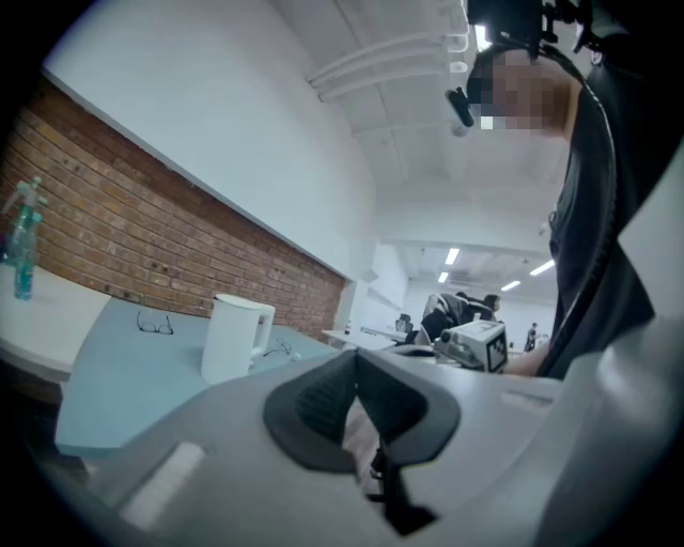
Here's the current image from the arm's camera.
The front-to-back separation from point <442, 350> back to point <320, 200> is 1.14 meters.
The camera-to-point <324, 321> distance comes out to 1.88 meters.
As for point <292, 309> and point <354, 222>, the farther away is point <354, 222>.
